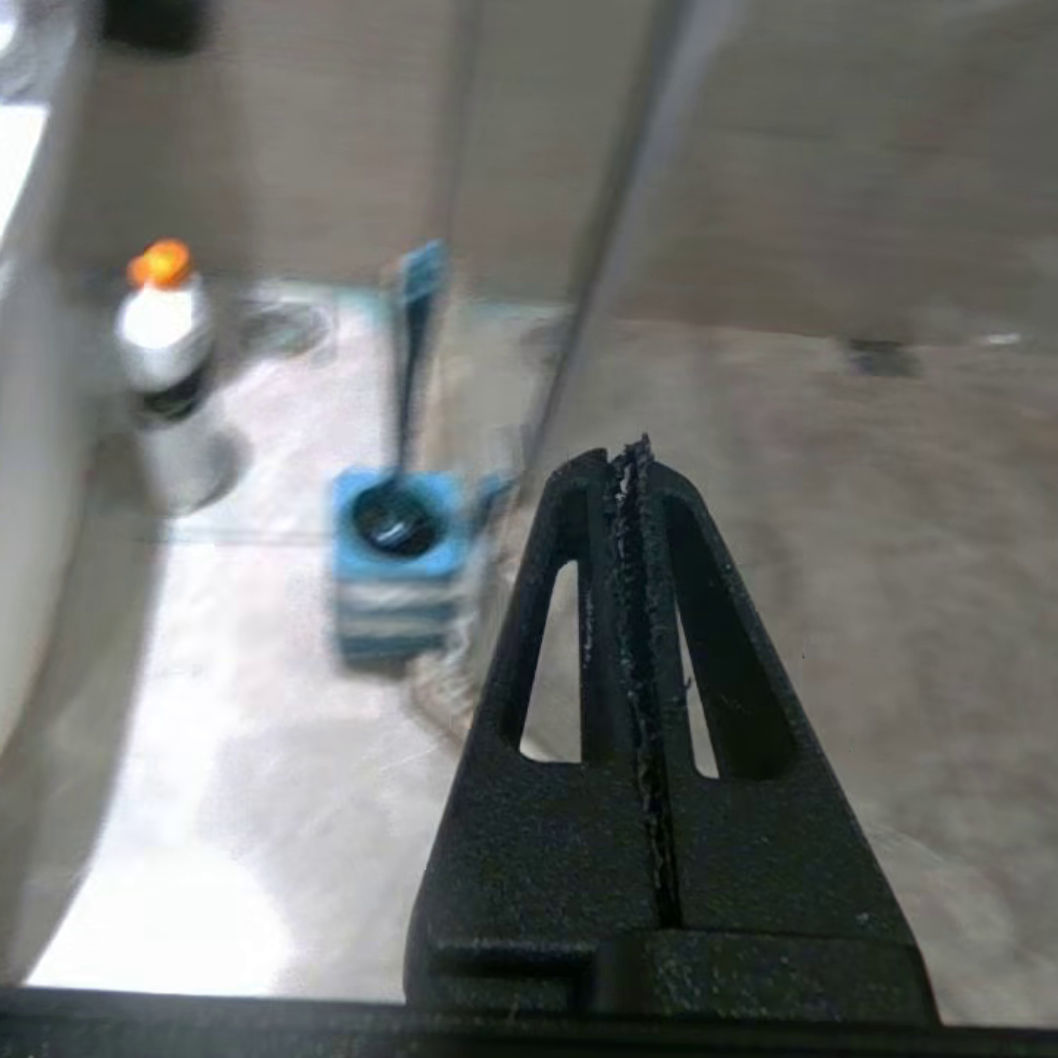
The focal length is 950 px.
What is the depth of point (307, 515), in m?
0.874
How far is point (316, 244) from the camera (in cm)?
100.3
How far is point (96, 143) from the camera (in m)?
0.875
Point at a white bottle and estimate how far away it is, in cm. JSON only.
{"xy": [163, 318], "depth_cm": 67.1}
